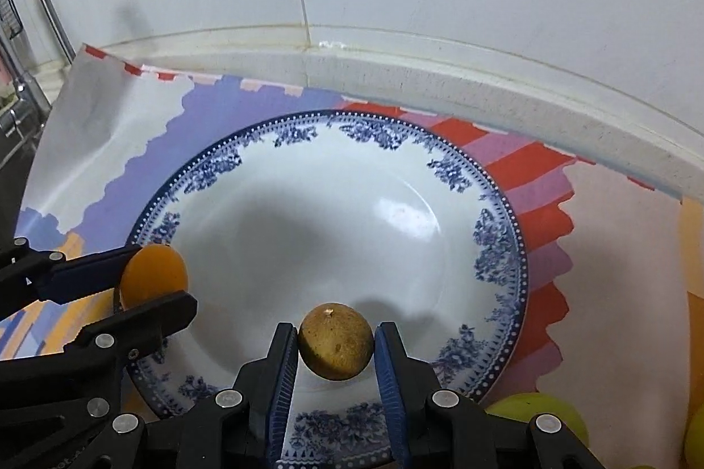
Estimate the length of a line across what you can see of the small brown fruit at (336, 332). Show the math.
Actual span ≈ 2.8 cm
Endpoints: (336, 302), (336, 381)
Span in the image = 381 - 302 = 79 px
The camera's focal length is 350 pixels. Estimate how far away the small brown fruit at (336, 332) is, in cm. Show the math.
Depth = focal length · actual span / span in the image = 350 · 2.8 / 79 = 12.4 cm
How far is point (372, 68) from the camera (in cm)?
22.9
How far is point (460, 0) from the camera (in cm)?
17.2
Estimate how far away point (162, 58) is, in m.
0.305
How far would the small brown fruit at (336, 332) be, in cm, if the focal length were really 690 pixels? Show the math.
Depth = focal length · actual span / span in the image = 690 · 2.8 / 79 = 24.5 cm
